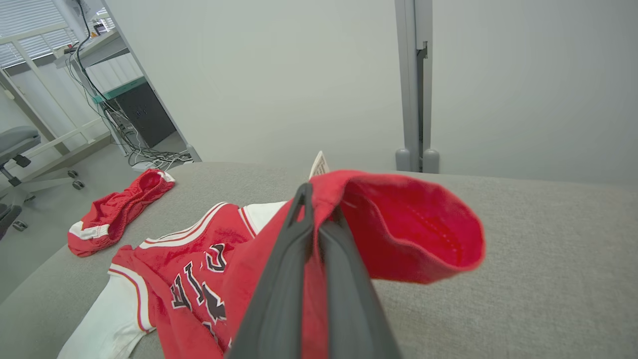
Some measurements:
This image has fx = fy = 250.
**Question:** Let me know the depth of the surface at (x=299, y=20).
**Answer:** 577mm

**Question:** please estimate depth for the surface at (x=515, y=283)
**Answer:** 214mm

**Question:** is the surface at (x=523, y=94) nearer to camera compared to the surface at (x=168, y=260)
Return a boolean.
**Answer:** false

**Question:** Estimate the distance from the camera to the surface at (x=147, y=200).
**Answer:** 505mm

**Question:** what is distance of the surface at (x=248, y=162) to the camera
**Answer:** 1020mm

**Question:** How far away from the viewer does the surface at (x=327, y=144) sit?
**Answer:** 772mm

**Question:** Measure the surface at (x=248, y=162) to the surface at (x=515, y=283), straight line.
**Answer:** 944mm

